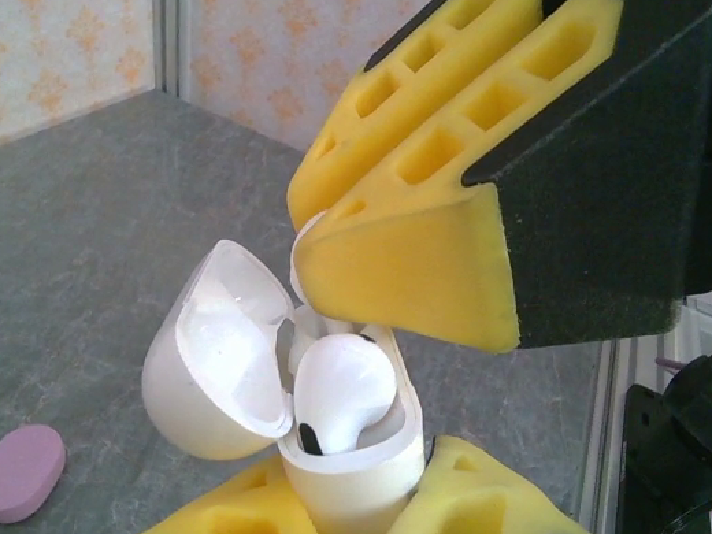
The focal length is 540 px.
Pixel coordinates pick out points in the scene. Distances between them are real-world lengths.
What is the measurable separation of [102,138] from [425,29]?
0.673 metres

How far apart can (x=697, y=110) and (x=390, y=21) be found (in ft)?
2.190

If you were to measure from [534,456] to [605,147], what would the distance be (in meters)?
0.434

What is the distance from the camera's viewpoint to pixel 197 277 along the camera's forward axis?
0.295 feet

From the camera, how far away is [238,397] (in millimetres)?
71

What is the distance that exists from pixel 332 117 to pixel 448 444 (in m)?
0.069

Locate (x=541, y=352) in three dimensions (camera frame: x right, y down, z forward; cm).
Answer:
(19.1, 8.8, 55.3)

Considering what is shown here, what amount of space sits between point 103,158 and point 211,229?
184mm

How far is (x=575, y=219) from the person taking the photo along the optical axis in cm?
7.8

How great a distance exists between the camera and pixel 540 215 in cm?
7.7

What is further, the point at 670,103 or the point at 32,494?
the point at 32,494

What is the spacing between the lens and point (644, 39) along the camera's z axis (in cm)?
6.9

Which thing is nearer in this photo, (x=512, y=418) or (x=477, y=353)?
(x=512, y=418)

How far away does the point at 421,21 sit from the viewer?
4.49 inches

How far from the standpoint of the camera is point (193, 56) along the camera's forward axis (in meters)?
0.823

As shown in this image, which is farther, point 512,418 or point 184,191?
point 184,191

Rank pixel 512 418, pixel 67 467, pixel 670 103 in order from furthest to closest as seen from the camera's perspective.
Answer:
pixel 512 418
pixel 67 467
pixel 670 103

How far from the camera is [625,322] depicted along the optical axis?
0.094m

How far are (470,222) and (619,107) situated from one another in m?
0.024

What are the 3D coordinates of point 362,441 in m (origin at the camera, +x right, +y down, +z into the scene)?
(0.001, 0.025, 0.075)

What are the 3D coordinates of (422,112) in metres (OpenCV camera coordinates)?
(0.013, -0.030, 0.104)

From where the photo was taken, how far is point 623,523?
41.1 centimetres

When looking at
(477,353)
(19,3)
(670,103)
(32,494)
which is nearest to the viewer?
(670,103)
